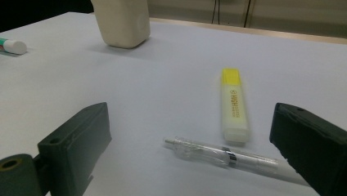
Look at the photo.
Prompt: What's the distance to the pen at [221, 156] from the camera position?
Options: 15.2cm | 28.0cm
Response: 15.2cm

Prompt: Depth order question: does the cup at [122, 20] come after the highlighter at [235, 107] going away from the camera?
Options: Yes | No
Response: Yes

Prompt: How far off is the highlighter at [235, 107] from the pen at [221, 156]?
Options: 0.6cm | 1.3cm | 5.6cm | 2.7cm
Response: 5.6cm

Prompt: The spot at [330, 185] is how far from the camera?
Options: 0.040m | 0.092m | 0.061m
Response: 0.061m

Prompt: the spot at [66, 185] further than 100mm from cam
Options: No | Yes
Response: No

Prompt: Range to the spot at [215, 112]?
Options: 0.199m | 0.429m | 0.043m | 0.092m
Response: 0.199m

